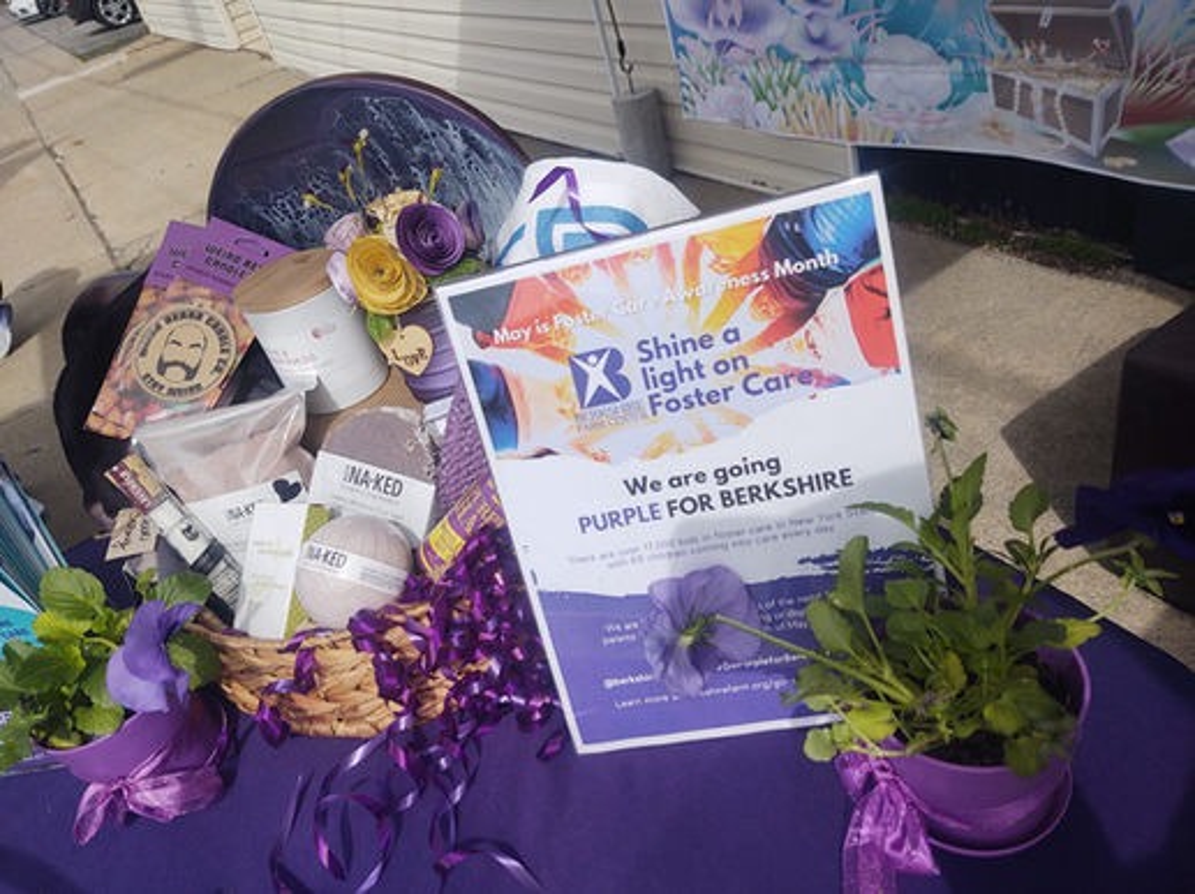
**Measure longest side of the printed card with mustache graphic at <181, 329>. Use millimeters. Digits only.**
185

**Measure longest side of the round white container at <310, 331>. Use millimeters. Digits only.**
116

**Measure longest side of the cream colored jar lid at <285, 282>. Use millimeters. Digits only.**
76

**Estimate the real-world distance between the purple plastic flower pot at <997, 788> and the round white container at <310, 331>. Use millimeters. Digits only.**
552

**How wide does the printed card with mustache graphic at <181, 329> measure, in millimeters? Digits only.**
90

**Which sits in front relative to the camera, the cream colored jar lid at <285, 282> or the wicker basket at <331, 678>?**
wicker basket

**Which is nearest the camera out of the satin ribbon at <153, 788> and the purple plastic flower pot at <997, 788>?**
purple plastic flower pot

